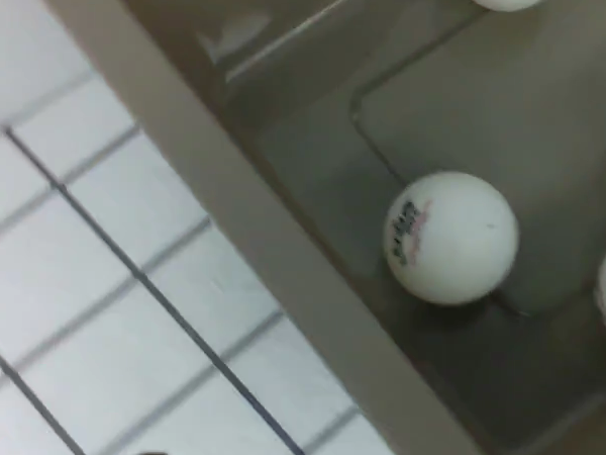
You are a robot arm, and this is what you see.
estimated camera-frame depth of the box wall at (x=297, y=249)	0.197 metres
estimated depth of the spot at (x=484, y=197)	0.256 metres
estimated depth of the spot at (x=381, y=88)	0.307 metres
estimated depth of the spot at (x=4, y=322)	0.287 metres
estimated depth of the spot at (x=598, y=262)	0.284 metres
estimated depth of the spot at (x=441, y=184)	0.260 metres
